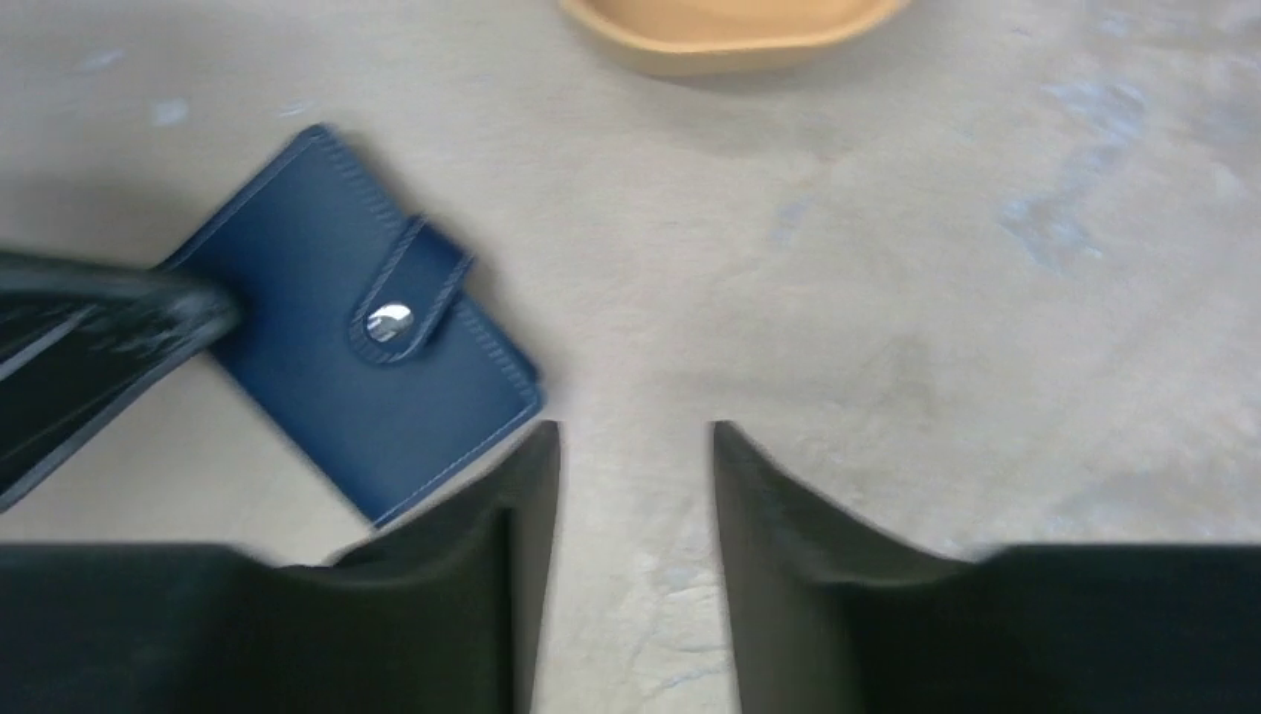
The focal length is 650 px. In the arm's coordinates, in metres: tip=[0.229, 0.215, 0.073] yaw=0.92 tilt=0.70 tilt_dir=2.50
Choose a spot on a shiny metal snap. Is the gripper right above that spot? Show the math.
Shiny metal snap: at (391, 319)
Where the gripper would land: (638, 375)
Offset right in the image ≈ -0.072 m
Offset up in the image ≈ 0.020 m
Image right, in the arm's axes = (cos(yaw), sin(yaw)) = (cos(0.92), sin(0.92)) = (0.606, 0.796)
Image up, in the arm's axes = (-sin(yaw), cos(yaw)) = (-0.796, 0.606)
Move = offset right × image right + offset up × image up = -0.072 × (0.606, 0.796) + 0.020 × (-0.796, 0.606) = (-0.060, -0.045) m
Target = tip + move = (0.229, 0.215) + (-0.060, -0.045) = (0.169, 0.170) m
Length of the move = √((-0.060)² + (-0.045)²) = 0.075 m
Lined up (within 0.02 m)? 0.075 ≥ 0.02, so no
